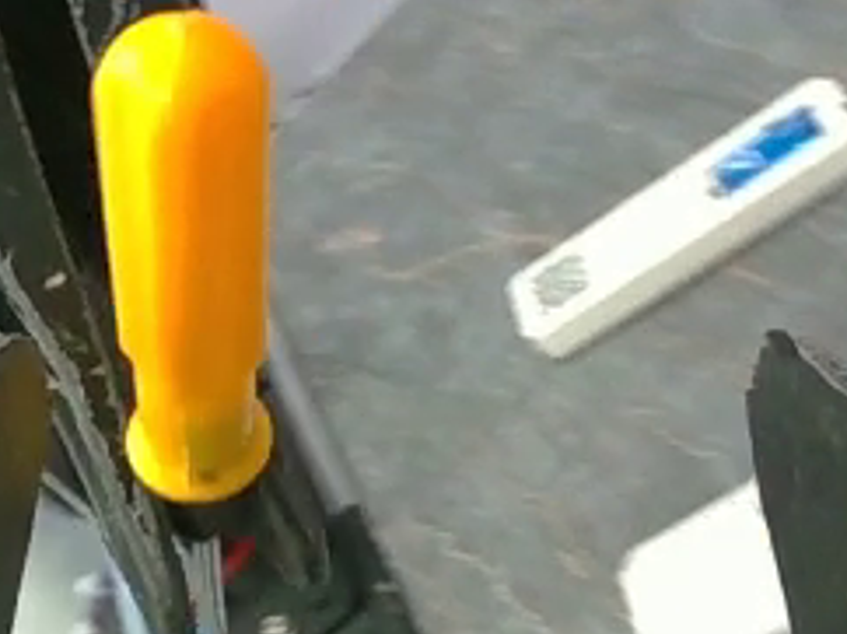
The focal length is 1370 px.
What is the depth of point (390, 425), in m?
0.59
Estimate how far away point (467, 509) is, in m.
0.53
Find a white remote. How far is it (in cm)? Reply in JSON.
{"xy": [810, 141], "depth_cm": 50.0}
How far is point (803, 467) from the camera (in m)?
0.13
